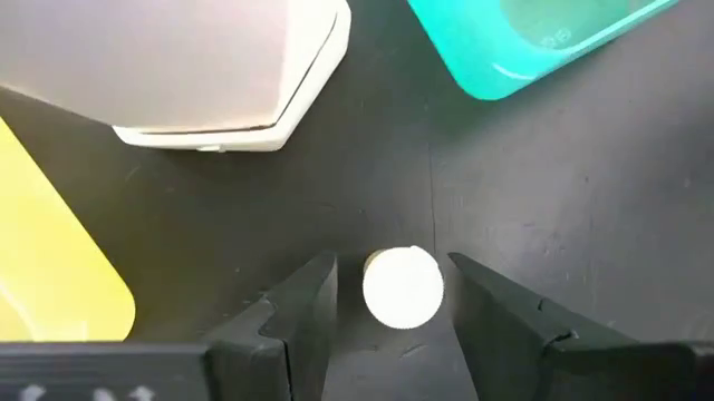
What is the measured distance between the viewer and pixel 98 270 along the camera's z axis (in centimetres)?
17.6

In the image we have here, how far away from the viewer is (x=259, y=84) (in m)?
0.126

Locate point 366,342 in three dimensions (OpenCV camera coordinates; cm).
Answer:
(0.3, 7.4, 19.3)

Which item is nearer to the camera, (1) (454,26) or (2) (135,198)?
(1) (454,26)

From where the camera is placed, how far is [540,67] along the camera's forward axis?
0.143m

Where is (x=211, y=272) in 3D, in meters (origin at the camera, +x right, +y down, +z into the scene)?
(-0.081, 0.037, 0.195)

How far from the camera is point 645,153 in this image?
0.207 meters

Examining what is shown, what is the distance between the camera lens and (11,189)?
0.500 ft

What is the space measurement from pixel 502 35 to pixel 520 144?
0.084m

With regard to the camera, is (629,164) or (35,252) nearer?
(35,252)

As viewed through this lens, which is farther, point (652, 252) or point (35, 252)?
point (652, 252)

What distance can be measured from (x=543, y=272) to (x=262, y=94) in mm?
172

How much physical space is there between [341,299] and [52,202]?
15.2 cm

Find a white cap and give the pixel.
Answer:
[402,289]

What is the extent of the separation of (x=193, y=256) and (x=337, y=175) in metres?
0.090

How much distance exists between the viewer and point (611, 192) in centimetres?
20.5

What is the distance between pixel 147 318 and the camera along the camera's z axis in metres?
0.191

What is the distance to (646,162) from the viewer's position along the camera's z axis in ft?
0.679
